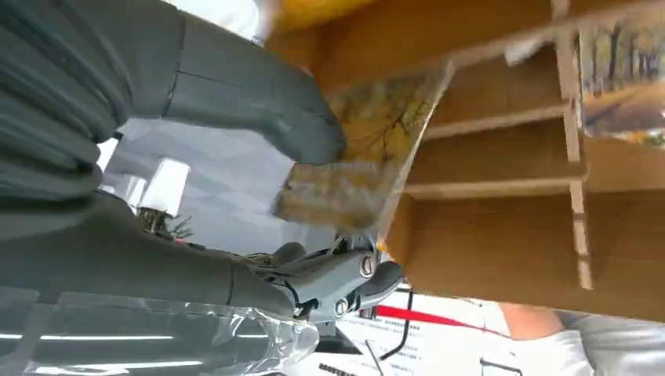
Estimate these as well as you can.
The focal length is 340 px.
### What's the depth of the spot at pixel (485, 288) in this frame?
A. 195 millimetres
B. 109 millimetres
A

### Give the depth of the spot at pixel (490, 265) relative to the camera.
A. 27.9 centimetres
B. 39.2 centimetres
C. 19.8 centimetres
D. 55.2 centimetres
C

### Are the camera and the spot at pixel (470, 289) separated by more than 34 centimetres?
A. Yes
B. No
B

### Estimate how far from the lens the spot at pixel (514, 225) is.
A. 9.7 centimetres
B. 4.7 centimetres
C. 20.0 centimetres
C

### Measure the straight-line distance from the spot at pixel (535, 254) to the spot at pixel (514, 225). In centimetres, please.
2.1 centimetres

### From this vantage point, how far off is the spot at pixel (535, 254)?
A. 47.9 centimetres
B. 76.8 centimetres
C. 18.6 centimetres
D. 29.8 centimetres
C

